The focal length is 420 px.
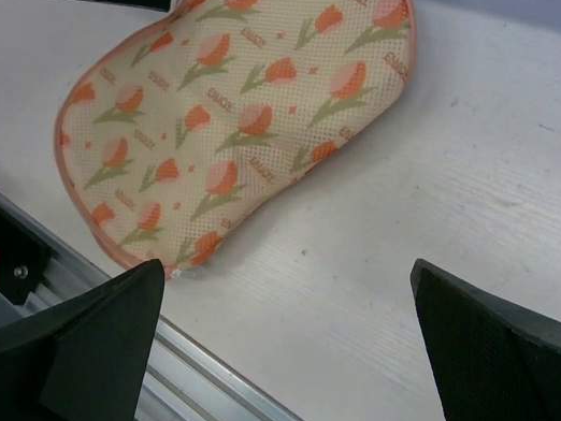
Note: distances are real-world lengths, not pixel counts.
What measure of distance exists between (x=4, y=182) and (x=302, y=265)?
0.371 metres

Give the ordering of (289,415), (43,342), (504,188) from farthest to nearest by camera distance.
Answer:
(289,415), (504,188), (43,342)

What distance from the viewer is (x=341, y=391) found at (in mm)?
314

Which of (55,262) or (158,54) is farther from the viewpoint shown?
(55,262)

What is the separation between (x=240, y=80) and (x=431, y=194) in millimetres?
162

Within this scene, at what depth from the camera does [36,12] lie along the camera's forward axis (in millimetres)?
496

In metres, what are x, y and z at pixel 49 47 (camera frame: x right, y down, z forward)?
(-0.262, -0.185, 0.480)

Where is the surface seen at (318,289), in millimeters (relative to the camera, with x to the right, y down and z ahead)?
(30, 61, 329)

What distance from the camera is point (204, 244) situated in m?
0.324

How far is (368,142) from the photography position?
0.327 m

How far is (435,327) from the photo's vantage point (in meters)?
0.124

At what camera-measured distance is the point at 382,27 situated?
0.900 ft

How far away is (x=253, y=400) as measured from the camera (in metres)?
0.339

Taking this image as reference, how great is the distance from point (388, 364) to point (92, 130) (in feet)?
0.980

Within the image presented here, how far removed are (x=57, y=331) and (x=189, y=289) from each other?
29.4 centimetres

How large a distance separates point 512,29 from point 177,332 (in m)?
0.358

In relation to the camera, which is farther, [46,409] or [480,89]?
[480,89]

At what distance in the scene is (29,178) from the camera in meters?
0.468

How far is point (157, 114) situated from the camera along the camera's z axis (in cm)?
33.1

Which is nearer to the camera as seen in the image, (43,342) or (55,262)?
(43,342)

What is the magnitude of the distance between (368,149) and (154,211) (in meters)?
0.174

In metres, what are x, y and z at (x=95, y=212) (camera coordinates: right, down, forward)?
(-0.154, 0.001, 0.354)

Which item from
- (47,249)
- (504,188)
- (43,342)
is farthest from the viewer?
(47,249)
